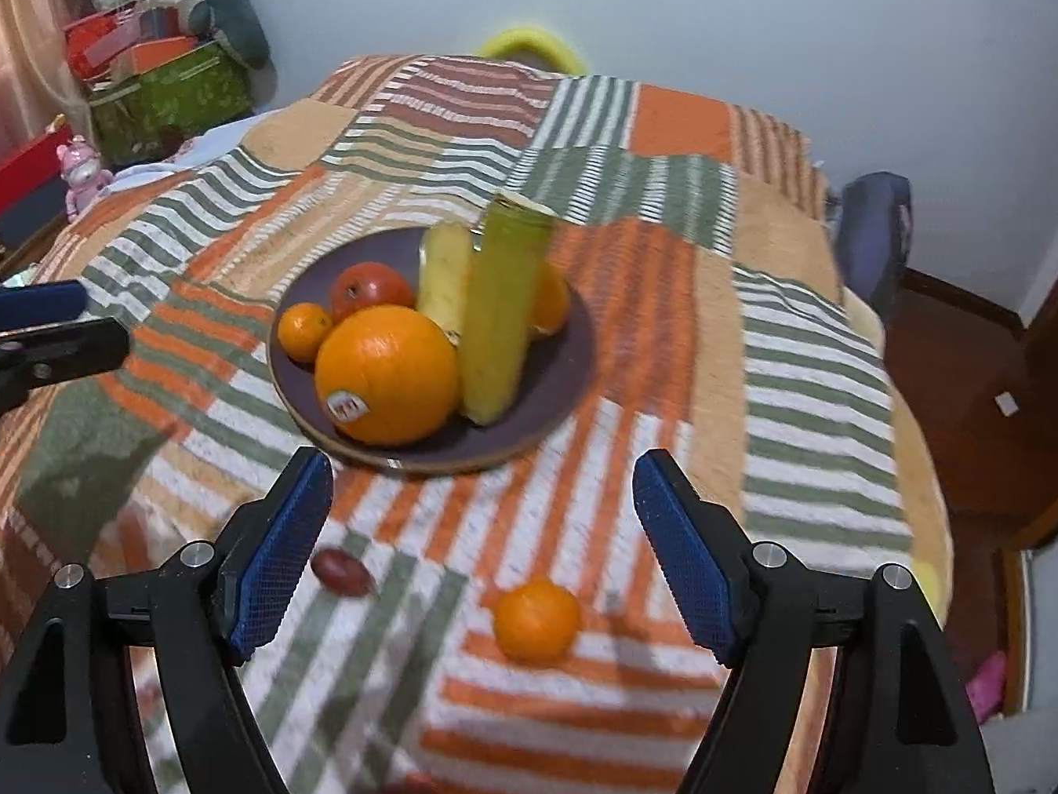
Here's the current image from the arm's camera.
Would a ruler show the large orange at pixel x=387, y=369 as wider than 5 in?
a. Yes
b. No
b. No
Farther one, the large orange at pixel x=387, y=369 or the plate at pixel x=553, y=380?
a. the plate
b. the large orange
a. the plate
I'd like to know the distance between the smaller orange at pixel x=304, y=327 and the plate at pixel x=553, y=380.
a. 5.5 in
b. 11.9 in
a. 5.5 in
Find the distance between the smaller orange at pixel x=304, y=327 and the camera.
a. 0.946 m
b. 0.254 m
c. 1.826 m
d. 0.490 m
b. 0.254 m
